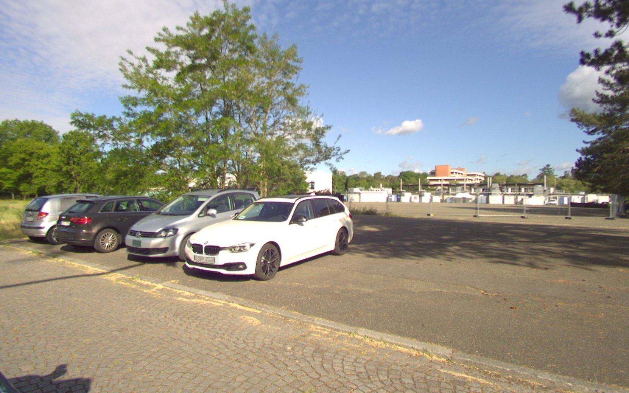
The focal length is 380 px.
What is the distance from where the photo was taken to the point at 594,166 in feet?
129

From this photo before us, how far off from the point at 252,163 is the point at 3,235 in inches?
398

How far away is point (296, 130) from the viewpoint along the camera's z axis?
20.8m

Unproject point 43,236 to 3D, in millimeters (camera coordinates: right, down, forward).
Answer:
(-7937, 1139, 10623)

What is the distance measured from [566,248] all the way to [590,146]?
124ft

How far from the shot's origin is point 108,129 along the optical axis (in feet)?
50.3

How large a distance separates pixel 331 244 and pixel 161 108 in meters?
9.70

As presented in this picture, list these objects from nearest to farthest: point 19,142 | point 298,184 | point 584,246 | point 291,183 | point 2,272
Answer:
point 2,272, point 584,246, point 291,183, point 298,184, point 19,142

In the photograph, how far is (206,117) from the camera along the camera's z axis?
18.5 meters

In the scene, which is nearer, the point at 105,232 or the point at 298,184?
the point at 105,232

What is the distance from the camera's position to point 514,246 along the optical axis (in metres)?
10.1

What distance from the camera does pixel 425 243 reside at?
431 inches

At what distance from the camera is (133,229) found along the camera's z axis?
8.21m

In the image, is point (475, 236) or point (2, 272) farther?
point (475, 236)

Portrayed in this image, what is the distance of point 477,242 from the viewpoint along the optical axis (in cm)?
1113

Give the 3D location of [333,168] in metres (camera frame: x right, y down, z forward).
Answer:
(0.95, -1.43, 19.85)

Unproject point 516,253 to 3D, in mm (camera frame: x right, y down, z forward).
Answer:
(4742, 1310, 9230)

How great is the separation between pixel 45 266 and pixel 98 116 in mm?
9753

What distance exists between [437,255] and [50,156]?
7583cm

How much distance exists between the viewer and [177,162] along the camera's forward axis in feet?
58.8

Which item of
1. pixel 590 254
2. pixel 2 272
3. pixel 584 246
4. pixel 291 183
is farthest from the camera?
pixel 291 183

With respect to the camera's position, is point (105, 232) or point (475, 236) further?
point (475, 236)

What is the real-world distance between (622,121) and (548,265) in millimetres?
41606
